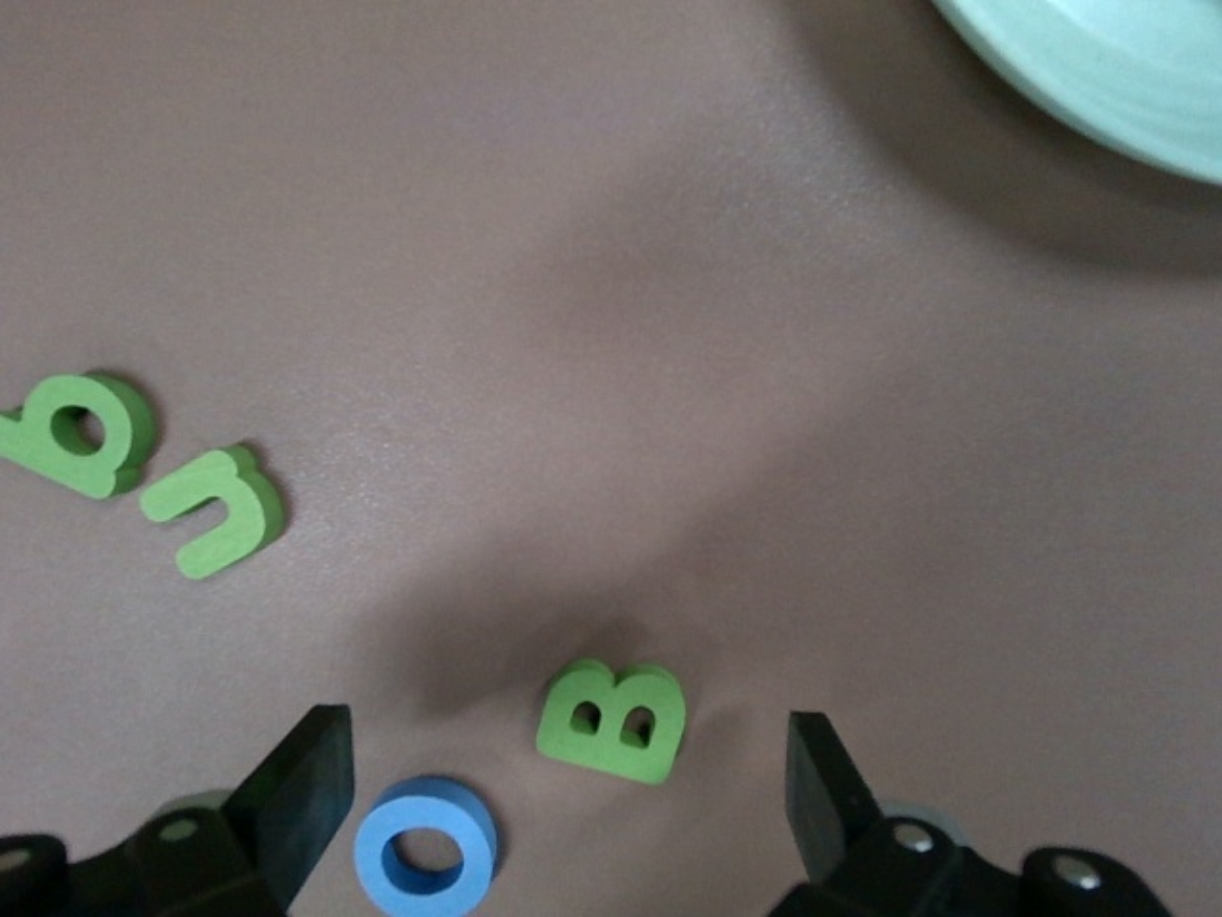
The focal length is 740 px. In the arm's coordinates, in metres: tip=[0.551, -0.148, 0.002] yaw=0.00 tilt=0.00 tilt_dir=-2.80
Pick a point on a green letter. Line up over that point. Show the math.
Green letter: pixel (600, 744)
Spot straight below the gripper: (570, 746)
Error right in the image ≈ 0.007 m
Error up in the image ≈ 0.001 m
Image right, in the arm's axes = (cos(yaw), sin(yaw)) = (cos(0.00), sin(0.00)) = (1.000, 0.000)
Image up, in the arm's axes = (-sin(yaw), cos(yaw)) = (0.000, 1.000)
Move = error right · image right + error up · image up = 0.007 · (1.000, 0.000) + 0.001 · (0.000, 1.000) = (0.007, 0.001) m
New position = tip + move = (0.551, -0.148) + (0.007, 0.001) = (0.558, -0.147) m
Distance to move = √(0.007² + 0.001²) = 0.007 m
Lined up already (within 0.02 m)? 0.007 < 0.02, so yes
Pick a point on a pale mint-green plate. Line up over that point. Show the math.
Pale mint-green plate: pixel (1127, 71)
Spot straight below the gripper: (570, 746)
Error right in the image ≈ 0.111 m
Error up in the image ≈ 0.137 m
Image right, in the arm's axes = (cos(yaw), sin(yaw)) = (cos(0.00), sin(0.00)) = (1.000, 0.000)
Image up, in the arm's axes = (-sin(yaw), cos(yaw)) = (0.000, 1.000)
Move = error right · image right + error up · image up = 0.111 · (1.000, 0.000) + 0.137 · (0.000, 1.000) = (0.111, 0.137) m
New position = tip + move = (0.551, -0.148) + (0.111, 0.137) = (0.662, -0.011) m
Distance to move = √(0.111² + 0.137²) = 0.176 m
Lined up already (within 0.02 m)? 0.176 ≥ 0.02, so no
